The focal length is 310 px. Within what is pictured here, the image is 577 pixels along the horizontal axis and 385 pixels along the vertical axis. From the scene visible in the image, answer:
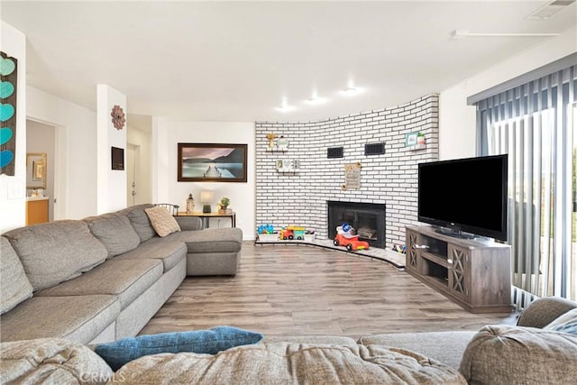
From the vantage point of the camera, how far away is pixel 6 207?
2496mm

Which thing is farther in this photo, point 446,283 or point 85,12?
point 446,283

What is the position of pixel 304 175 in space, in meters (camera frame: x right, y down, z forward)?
(0.33, -0.36, 6.39)

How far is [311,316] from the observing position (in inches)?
106

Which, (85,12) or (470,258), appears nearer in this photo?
(85,12)

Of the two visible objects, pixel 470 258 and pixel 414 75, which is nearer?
pixel 470 258

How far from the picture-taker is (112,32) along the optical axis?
8.44 ft

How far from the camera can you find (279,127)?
6367 millimetres

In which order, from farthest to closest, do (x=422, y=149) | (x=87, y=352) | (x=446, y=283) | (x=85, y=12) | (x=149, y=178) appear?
(x=149, y=178) → (x=422, y=149) → (x=446, y=283) → (x=85, y=12) → (x=87, y=352)

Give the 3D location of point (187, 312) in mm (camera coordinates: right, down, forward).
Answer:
(-911, 1077, 2744)

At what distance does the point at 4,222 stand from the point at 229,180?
4.05 metres

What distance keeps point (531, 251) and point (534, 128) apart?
1.13 meters

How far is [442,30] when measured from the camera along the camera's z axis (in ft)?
8.24

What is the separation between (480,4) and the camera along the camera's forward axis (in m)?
2.15

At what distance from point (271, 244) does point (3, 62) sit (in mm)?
4432

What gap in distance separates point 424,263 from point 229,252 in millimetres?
2375

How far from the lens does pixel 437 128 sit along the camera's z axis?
169 inches

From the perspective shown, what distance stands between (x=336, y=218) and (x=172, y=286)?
3620 mm

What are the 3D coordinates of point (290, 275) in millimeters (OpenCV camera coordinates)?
(29, 1053, 3877)

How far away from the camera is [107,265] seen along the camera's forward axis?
262 centimetres

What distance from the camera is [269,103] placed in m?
4.85

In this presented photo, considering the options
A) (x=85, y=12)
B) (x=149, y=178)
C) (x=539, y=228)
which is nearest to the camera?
(x=85, y=12)

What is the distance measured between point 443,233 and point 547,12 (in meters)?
2.19
